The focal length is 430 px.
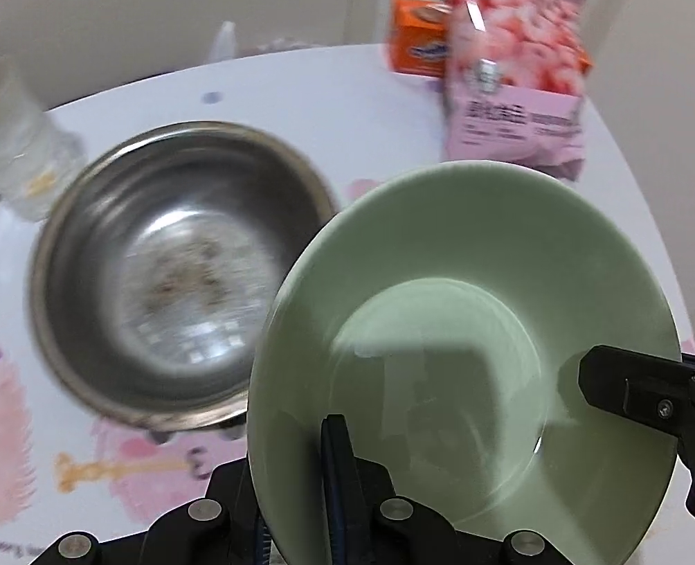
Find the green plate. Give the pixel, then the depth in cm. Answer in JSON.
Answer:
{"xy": [466, 345], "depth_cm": 13.5}

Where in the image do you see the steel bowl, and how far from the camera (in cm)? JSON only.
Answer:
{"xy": [168, 275], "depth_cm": 25.9}

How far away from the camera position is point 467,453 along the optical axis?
12.9 centimetres

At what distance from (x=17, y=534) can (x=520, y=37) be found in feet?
1.610

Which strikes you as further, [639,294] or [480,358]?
[480,358]

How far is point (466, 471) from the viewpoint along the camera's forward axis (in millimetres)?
128

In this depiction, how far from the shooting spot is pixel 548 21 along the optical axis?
0.830 ft

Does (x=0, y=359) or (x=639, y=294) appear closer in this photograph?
(x=639, y=294)

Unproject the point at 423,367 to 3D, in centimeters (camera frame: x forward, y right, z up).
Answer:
(13.2, 2.4, -2.7)

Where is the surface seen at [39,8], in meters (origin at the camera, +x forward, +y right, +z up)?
(0.590, -0.625, 0.614)

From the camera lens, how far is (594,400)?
11.0cm

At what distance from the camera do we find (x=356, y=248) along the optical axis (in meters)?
0.103

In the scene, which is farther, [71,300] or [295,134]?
[295,134]

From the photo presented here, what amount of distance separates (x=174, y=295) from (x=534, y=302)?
0.212m

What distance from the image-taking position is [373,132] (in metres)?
0.318

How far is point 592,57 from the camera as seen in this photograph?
105.6 centimetres

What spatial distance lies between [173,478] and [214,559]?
187 millimetres

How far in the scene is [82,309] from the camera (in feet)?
0.732

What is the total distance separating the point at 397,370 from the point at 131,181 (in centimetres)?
21.3
